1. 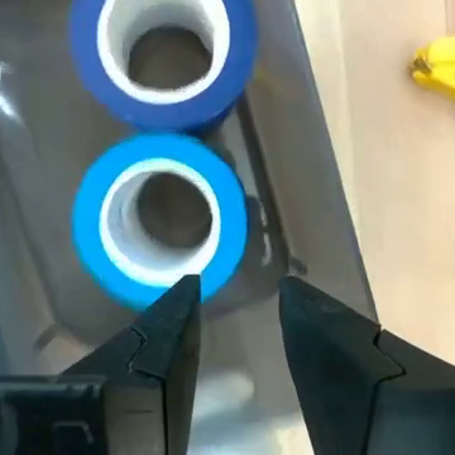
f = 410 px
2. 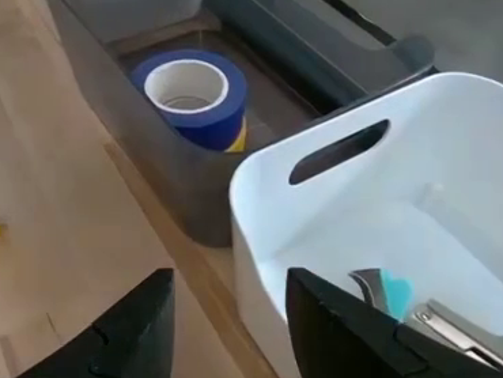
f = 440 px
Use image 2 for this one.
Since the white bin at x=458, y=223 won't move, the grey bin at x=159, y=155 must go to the right in the image to meet it.
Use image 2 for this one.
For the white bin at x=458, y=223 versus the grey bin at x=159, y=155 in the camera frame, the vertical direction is down.
